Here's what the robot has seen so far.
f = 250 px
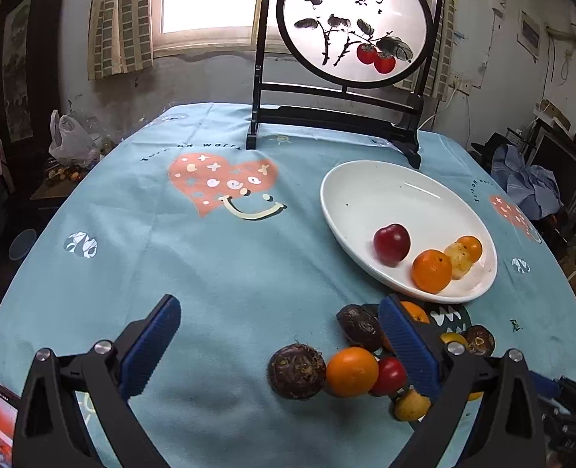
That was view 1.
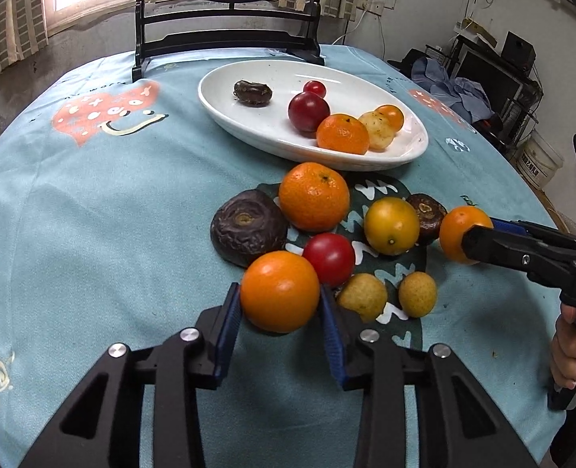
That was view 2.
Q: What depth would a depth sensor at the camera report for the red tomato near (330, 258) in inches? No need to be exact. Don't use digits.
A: five inches
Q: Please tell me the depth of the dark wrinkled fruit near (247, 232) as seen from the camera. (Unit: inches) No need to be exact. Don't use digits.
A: five inches
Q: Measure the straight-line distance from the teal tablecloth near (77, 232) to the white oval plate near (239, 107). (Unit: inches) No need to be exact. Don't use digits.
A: eight inches
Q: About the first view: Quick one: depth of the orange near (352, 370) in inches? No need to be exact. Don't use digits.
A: five inches
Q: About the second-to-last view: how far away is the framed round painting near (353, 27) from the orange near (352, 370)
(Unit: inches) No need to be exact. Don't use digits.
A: twenty inches
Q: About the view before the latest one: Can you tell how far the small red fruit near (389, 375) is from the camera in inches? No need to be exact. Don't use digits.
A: six inches
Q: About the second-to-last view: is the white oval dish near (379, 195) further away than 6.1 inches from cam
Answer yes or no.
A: yes
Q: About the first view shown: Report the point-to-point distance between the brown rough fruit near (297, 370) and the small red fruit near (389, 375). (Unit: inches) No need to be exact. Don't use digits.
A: three inches
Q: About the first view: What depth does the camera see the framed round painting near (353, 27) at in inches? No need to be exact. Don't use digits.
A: thirteen inches
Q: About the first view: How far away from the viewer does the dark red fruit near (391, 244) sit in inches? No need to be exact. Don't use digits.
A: nine inches
